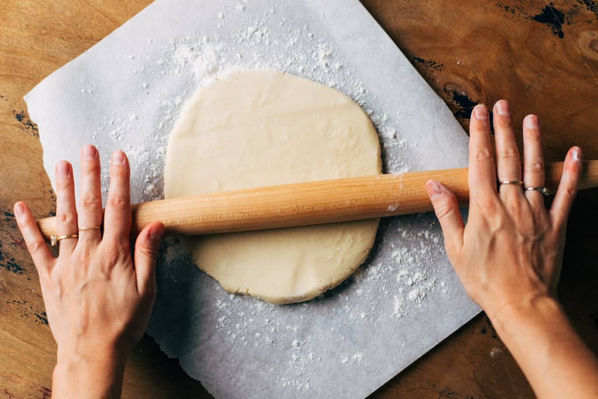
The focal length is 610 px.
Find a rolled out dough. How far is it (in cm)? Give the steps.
Position in the image: (274, 155)
Endpoints: (247, 71), (302, 299)
Apparent size = √((302 - 247)² + (299 - 71)²) = 235 px
Physical size ≈ 20.0 cm
Distance = focal length × physical size / apparent size = 610 × 20.0 / 235 = 51.9 cm
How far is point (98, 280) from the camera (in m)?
0.472
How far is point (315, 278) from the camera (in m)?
0.509
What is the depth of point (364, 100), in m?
0.538
